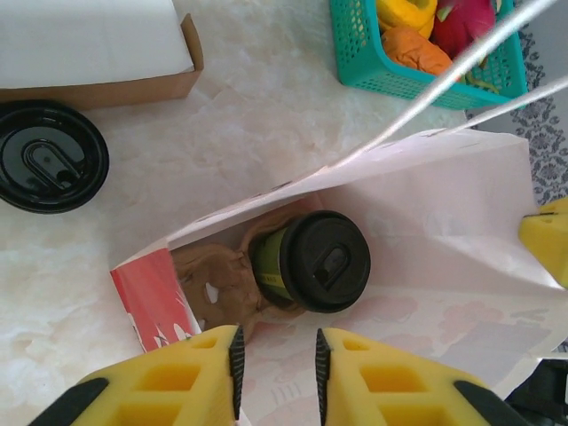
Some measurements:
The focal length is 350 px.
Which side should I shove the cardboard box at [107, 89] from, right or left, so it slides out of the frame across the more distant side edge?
left

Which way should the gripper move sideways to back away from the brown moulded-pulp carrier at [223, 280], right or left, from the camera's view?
right

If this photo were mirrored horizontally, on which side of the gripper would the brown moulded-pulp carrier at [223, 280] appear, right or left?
right

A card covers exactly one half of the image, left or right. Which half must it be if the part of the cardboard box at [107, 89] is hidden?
left

